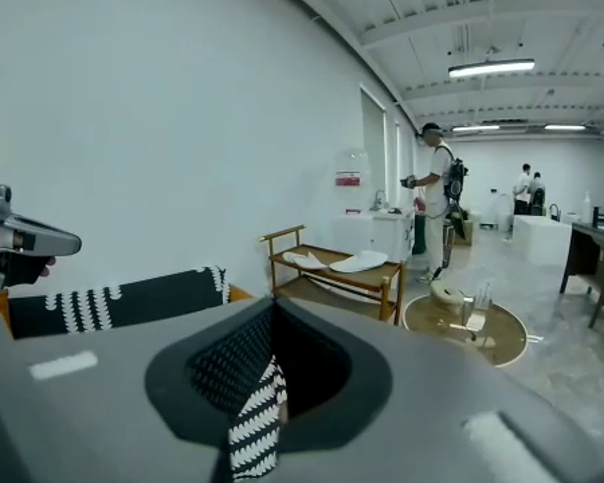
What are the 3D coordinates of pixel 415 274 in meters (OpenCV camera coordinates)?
(1.380, 0.433, 2.400)

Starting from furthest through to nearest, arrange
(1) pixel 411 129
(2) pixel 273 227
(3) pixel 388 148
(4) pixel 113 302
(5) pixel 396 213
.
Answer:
(1) pixel 411 129 > (3) pixel 388 148 > (5) pixel 396 213 > (2) pixel 273 227 > (4) pixel 113 302

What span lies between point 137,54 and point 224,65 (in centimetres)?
47.0

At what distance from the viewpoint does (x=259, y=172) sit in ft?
3.667

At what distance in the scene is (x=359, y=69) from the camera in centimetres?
197.8

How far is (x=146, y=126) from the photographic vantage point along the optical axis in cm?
60.9

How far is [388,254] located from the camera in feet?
6.871

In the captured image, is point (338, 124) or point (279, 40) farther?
point (338, 124)

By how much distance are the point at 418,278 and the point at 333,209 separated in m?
1.522

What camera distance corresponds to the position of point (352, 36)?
1441 mm

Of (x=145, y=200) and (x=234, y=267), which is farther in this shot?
(x=234, y=267)

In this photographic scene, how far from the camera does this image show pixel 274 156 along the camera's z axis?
46.67 inches

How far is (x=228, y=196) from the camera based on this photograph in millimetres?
994

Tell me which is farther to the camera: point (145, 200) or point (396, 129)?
point (396, 129)

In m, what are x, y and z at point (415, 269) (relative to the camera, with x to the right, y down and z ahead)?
(1.444, 0.385, 2.510)

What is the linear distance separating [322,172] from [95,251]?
1.563 m

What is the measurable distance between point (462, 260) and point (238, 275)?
3.277 m

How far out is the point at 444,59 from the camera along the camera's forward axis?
70.90 inches

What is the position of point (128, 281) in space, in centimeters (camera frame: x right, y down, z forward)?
(-71.5, 20.0, 68.5)

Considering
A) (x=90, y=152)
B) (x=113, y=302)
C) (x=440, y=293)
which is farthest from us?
(x=440, y=293)

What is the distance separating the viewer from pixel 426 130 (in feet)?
6.019

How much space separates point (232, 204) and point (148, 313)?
0.656m

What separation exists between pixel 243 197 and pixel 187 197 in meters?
0.321
